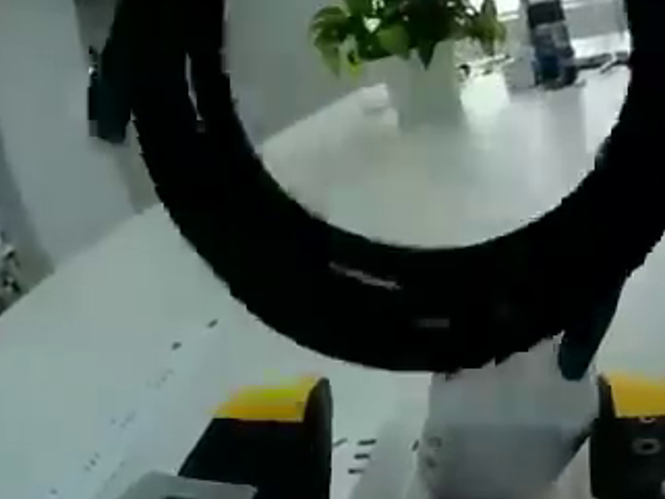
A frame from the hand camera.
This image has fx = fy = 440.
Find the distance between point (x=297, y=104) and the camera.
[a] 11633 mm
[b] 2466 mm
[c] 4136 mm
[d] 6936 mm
[b]
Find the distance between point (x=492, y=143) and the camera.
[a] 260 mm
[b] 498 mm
[b]
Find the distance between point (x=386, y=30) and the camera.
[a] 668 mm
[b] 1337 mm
[a]
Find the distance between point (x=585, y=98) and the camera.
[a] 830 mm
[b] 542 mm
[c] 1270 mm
[b]
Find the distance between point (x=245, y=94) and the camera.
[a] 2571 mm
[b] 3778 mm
[a]
